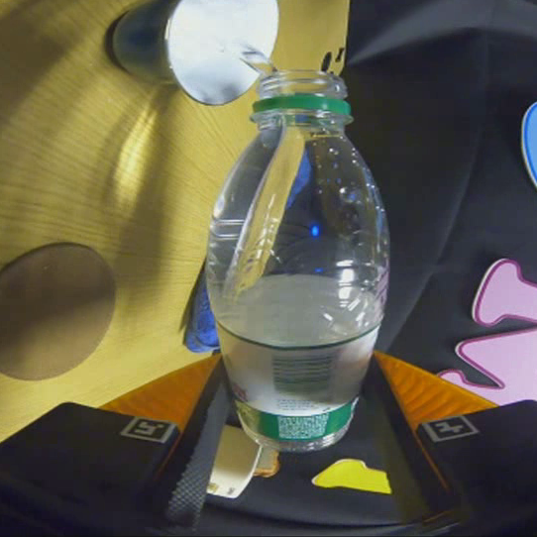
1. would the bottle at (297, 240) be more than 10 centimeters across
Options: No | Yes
No
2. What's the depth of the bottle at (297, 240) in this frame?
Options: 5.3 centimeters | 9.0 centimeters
9.0 centimeters
